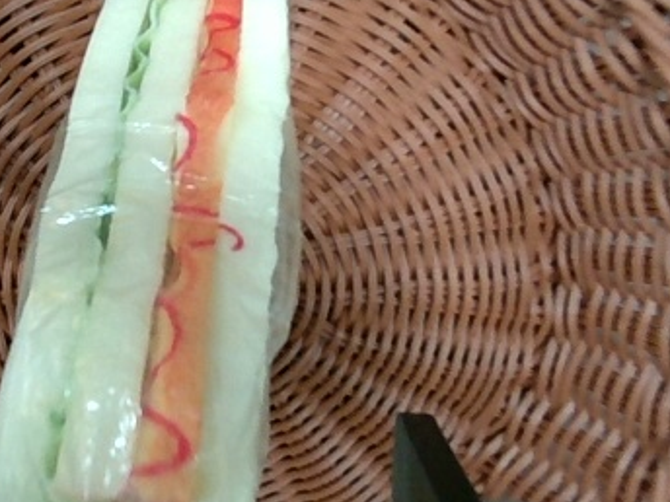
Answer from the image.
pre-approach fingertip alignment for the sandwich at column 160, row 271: Left: 0 cm, then up: 4 cm.
